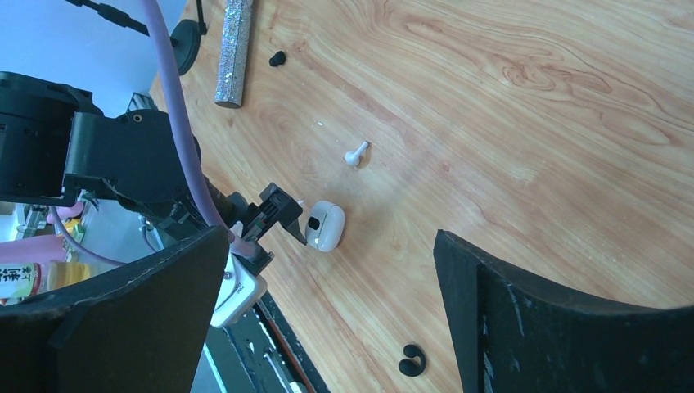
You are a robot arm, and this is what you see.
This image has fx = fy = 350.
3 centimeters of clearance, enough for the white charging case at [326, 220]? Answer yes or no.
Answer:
No.
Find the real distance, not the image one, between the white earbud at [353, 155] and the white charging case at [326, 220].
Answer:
Straight line: 7.6 centimeters.
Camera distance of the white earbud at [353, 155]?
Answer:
About 38.0 centimeters from the camera.
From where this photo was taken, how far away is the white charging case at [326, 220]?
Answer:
Its depth is about 38.0 centimeters.
